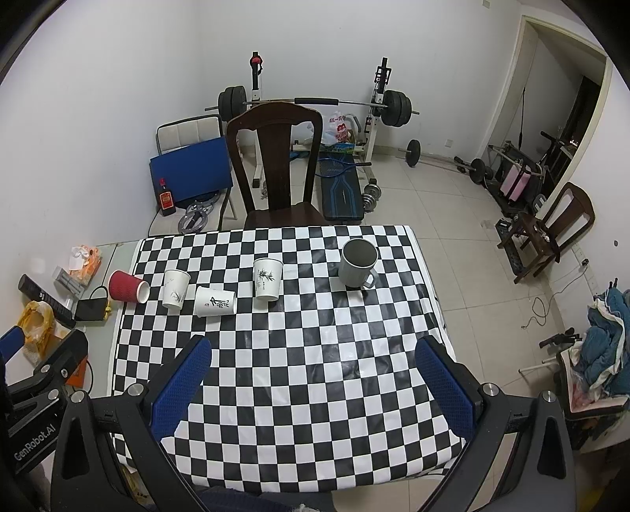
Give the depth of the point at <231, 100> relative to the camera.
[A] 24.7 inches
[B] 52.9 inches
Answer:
[B]
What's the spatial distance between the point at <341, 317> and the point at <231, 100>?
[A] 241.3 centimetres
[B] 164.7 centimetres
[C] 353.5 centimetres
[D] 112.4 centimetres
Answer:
[B]
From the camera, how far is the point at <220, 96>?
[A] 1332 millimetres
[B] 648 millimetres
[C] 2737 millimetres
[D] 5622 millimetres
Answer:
[A]
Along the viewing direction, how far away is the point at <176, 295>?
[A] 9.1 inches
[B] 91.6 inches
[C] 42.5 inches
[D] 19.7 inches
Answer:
[D]
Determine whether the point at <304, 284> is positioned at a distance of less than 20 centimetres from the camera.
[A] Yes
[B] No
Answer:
[B]
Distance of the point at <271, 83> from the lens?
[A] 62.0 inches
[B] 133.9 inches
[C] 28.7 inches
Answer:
[A]
